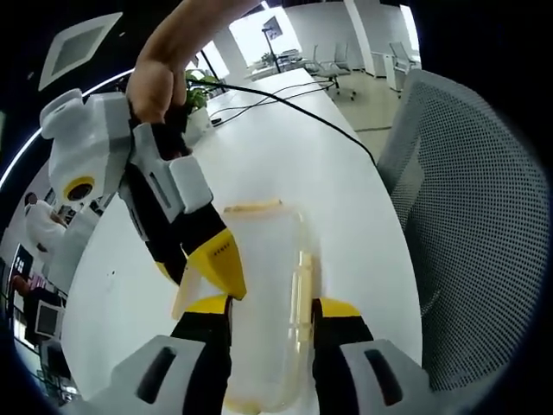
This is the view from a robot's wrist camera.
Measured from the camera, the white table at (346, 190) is 24.6 centimeters away.
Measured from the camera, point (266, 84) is 104.4 centimeters away.
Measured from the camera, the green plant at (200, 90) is 57.0 centimeters away.
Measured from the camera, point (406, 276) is 14.6 centimeters away.
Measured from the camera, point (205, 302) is 9.6 centimeters away.
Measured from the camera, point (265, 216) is 26.4 centimeters away.
